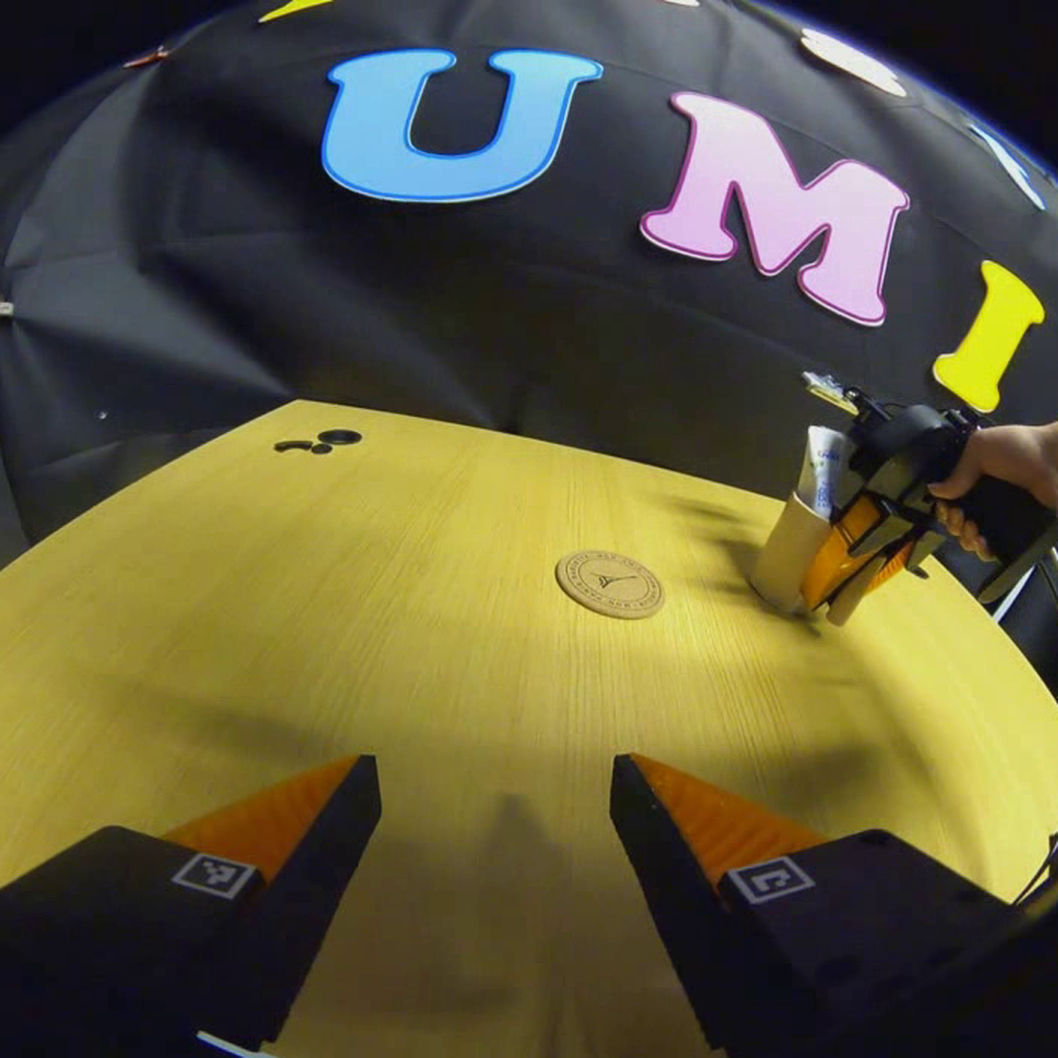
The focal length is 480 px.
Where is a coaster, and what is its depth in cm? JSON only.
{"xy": [605, 581], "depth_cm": 37.1}
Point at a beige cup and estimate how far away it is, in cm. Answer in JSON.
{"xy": [799, 532], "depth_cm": 35.5}
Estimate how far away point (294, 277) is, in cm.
46.6
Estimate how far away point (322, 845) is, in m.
0.091
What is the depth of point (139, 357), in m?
0.454
